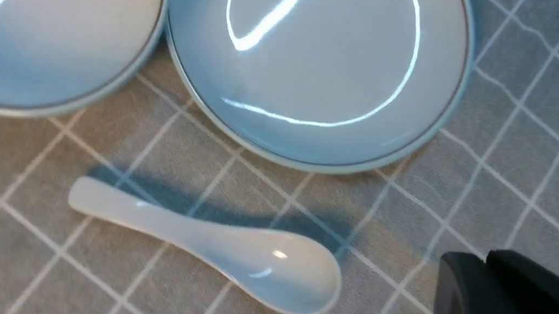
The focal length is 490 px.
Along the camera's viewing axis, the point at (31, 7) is 27.5 cm out.
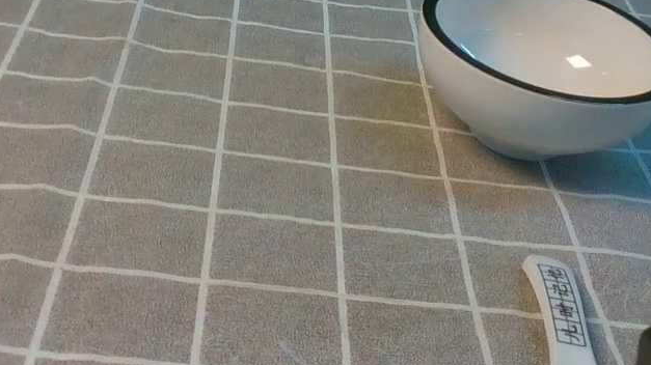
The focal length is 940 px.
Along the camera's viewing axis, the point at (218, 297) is 31.9 cm out.
